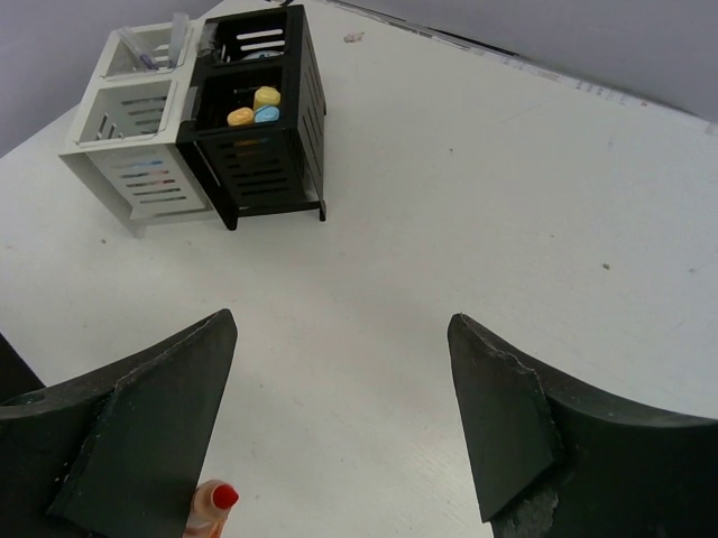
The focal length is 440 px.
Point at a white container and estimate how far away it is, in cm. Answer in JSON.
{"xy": [118, 148], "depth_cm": 38.1}
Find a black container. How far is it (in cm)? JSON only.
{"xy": [260, 168], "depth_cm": 41.5}
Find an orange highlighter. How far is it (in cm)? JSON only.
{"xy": [203, 520], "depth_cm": 13.7}
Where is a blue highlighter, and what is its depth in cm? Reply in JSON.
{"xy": [267, 112], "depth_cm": 37.5}
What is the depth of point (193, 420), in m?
0.11
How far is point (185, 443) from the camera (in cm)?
10.9
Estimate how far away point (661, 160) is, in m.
0.46
